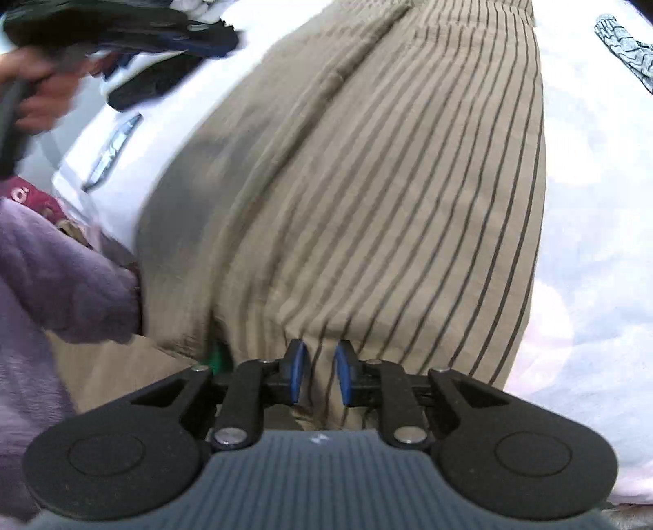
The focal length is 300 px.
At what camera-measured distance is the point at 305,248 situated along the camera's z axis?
189 millimetres

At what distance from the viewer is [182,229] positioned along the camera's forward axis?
246 millimetres

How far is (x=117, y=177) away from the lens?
1.115 ft

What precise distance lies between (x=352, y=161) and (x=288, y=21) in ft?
1.447

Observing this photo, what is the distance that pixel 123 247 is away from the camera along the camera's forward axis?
308 millimetres

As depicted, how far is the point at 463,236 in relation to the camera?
0.521 ft

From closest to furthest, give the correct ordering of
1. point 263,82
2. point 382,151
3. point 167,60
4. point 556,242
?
1. point 556,242
2. point 382,151
3. point 263,82
4. point 167,60

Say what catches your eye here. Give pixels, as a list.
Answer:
- purple fleece sleeve (53, 277)

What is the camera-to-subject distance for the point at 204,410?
74mm

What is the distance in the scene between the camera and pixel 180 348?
22.7cm

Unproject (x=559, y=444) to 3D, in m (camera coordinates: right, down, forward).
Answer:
(0.051, 0.037, 0.043)

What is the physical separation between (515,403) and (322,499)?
0.172 feet

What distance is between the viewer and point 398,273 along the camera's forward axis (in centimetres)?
16.3

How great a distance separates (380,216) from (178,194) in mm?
195

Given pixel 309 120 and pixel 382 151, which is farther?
pixel 309 120

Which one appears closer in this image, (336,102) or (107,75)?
(336,102)

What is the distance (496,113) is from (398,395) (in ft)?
0.731

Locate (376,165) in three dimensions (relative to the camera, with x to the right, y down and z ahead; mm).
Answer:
(36, -73, 194)
